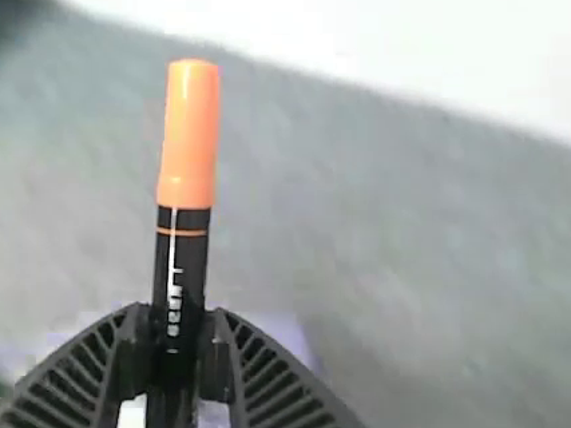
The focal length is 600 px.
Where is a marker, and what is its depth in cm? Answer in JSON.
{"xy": [185, 173], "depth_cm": 12.9}
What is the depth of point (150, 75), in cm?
57.9
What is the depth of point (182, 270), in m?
0.130
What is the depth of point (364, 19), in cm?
43.0
